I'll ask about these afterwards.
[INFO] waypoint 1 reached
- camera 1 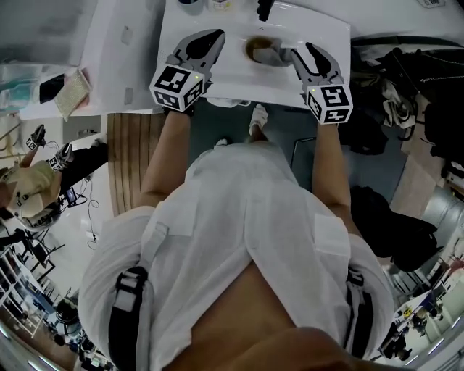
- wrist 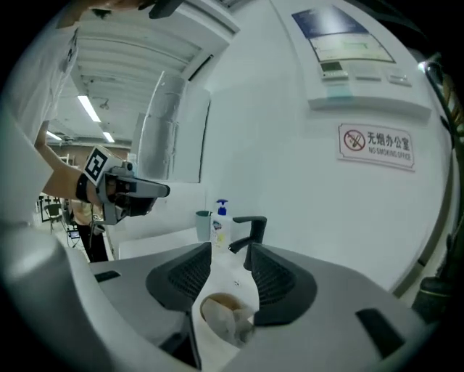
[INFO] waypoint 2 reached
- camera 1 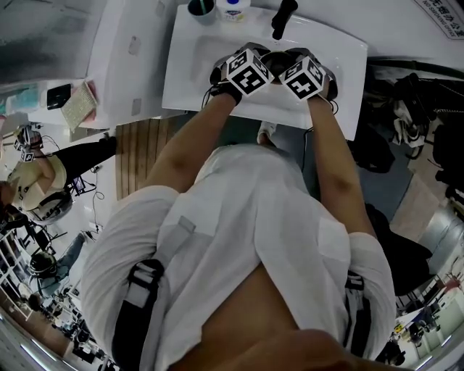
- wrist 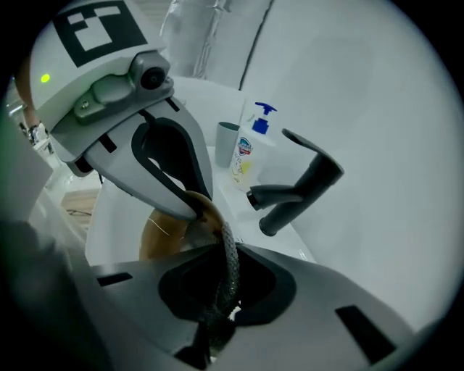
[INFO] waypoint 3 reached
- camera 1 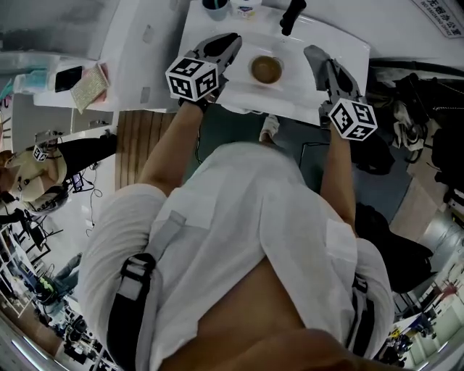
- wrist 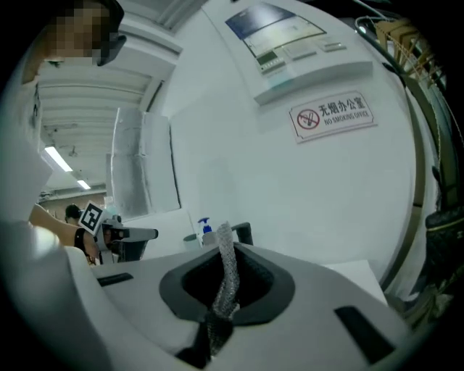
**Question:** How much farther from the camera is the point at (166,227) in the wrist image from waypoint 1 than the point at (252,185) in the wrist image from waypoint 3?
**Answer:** 9.8 cm

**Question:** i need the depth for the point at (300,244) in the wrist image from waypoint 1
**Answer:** 29.0 cm

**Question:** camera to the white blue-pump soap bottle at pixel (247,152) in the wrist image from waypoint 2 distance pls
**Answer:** 22.0 cm

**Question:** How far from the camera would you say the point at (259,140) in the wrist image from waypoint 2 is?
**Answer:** 19.3 cm

